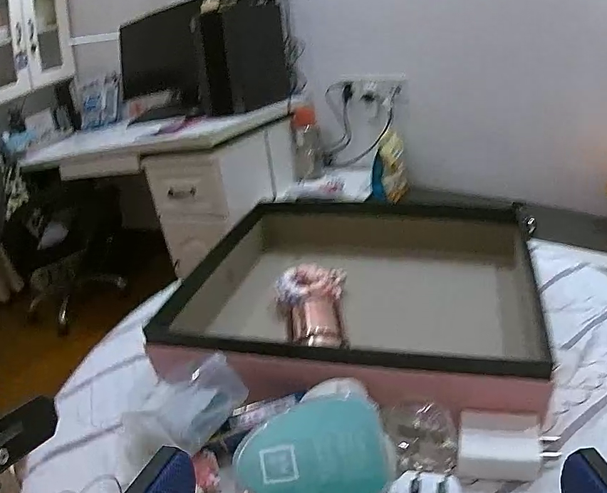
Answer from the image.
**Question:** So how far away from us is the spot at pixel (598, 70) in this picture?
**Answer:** Approximately 102.2 centimeters

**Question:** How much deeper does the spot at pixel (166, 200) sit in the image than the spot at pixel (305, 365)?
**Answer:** Approximately 107.3 centimeters

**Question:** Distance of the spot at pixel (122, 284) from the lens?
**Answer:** Approximately 189.9 centimeters

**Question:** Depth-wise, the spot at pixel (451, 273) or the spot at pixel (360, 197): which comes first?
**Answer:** The spot at pixel (451, 273)

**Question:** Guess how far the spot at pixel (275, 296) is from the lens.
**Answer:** Approximately 41.1 centimeters

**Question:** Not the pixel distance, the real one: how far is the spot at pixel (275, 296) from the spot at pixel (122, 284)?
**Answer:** Approximately 169.7 centimeters

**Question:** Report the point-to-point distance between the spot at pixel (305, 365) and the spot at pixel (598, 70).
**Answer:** Approximately 130.0 centimeters

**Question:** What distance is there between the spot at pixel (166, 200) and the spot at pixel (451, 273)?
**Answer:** Approximately 110.5 centimeters

